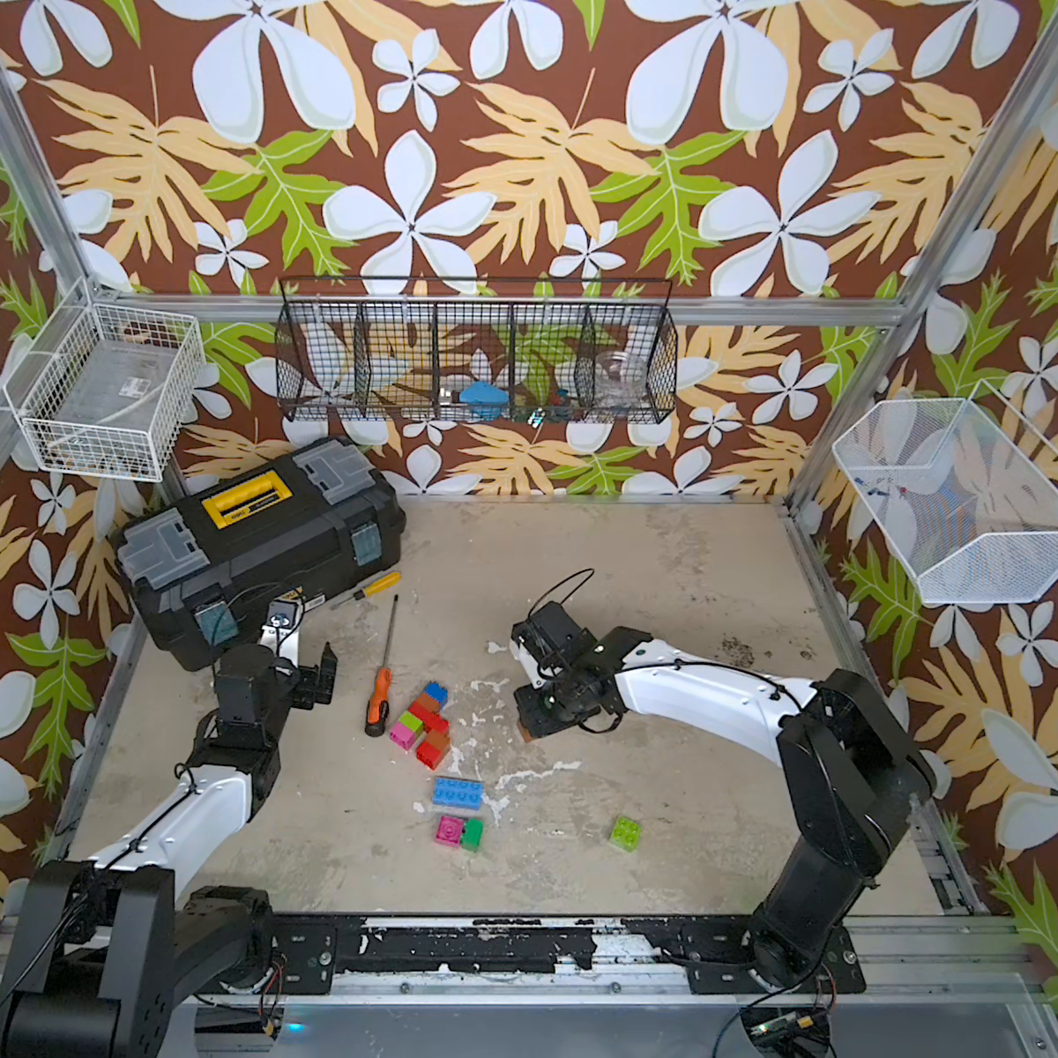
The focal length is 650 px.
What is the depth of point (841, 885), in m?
0.534
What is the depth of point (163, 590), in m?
0.878
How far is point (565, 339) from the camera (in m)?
0.973
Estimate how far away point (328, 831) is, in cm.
86.0
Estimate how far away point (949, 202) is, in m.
0.849
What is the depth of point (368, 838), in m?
0.850
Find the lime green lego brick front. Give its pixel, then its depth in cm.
(627, 834), 83.7 cm
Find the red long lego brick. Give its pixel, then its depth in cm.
(431, 719), 92.3 cm
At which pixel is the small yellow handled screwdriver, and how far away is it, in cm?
(374, 588), 109.0 cm
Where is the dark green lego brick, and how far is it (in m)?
(474, 828), 0.840 m
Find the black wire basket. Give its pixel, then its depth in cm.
(479, 351), 101.8 cm
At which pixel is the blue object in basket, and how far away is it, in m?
(486, 400), 0.962 m
